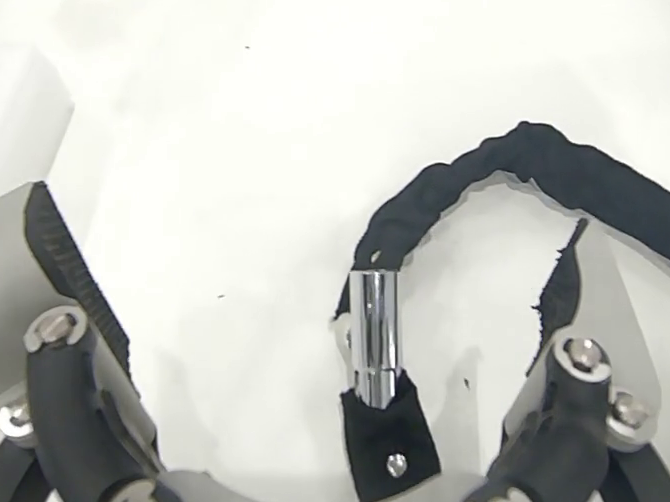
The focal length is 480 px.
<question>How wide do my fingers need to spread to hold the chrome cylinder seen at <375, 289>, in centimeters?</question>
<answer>1.7 cm or so.</answer>
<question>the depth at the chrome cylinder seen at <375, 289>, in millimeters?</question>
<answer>That's 172 mm.</answer>
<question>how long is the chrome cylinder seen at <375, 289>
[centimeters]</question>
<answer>Estimated 4.8 cm.</answer>
